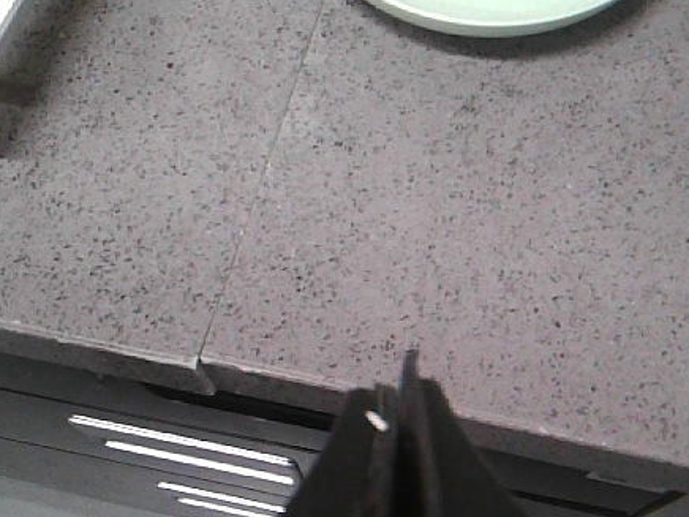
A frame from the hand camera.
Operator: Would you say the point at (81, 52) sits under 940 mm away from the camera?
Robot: Yes.
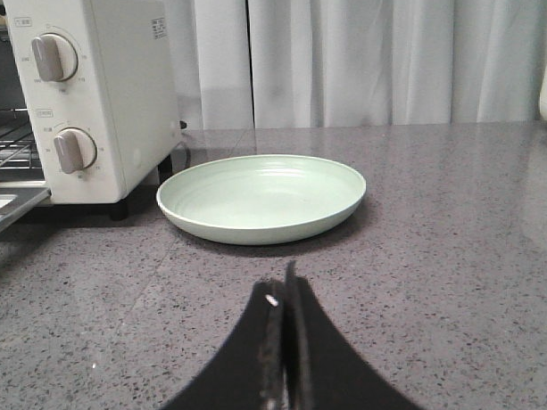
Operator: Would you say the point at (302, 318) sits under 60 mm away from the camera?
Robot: No.
